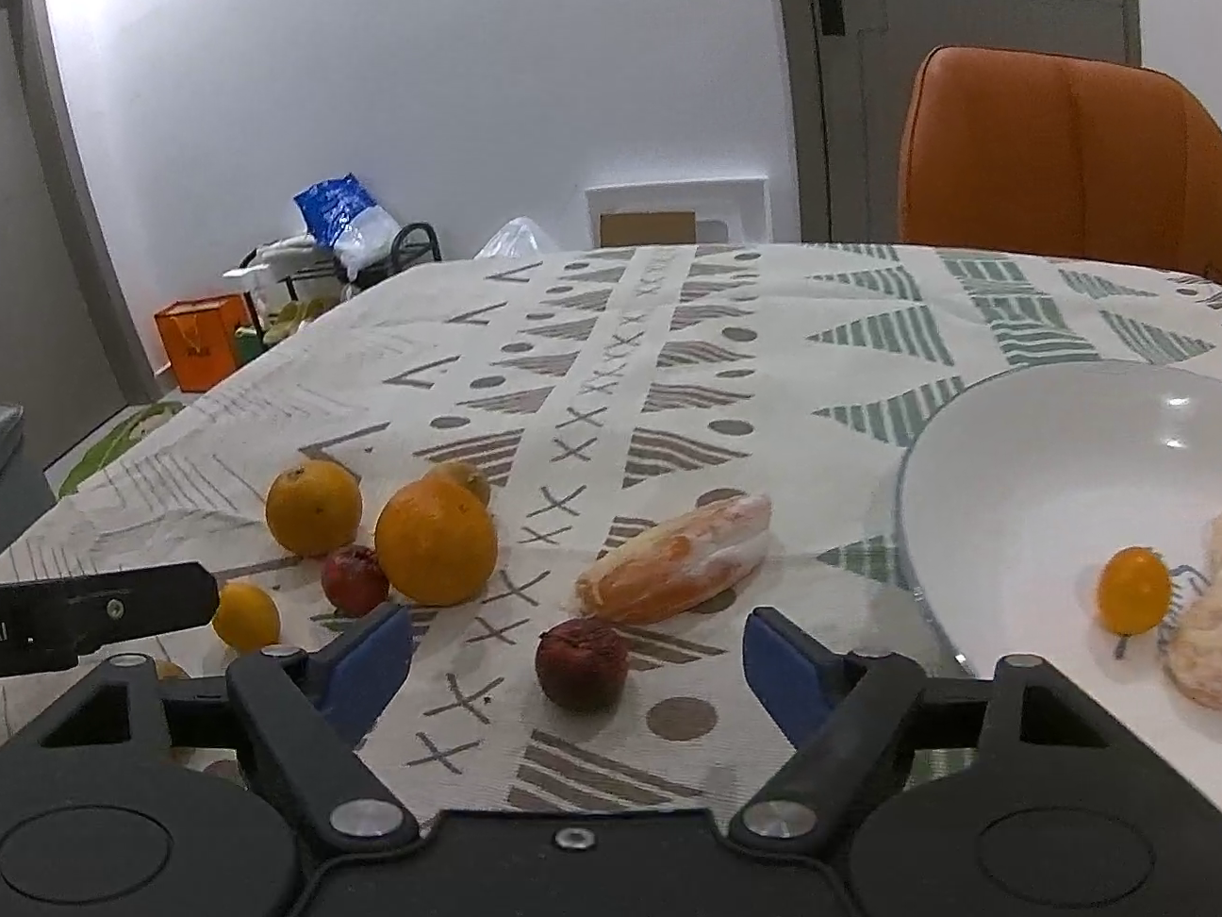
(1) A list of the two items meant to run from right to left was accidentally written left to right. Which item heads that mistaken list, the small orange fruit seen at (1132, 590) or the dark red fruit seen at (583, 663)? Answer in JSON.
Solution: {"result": "the dark red fruit"}
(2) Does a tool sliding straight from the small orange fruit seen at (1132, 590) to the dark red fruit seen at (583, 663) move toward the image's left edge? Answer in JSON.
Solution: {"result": "yes"}
